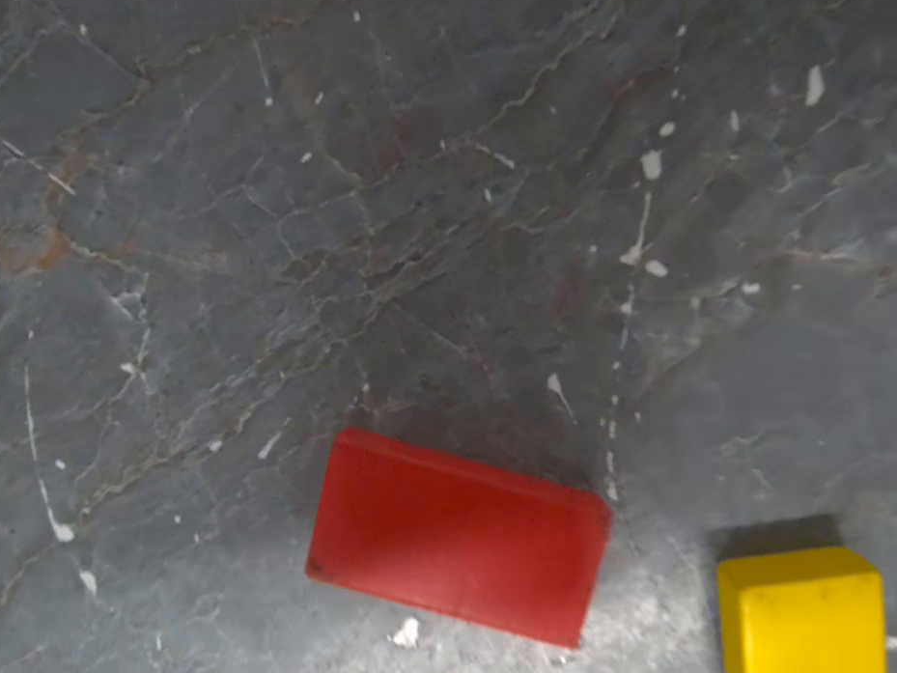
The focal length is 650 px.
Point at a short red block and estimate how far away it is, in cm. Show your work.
Pixel: (467, 541)
Edge pixels: (322, 500), (596, 576)
Apparent size = √((596 − 322)² + (576 − 500)²) = 284 px
Actual size ≈ 5.9 cm
Depth = focal length × actual size / apparent size = 650 × 5.9 / 284 = 13.5 cm
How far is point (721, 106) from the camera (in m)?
0.139
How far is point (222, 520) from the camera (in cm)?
15.1
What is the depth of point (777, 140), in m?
0.139
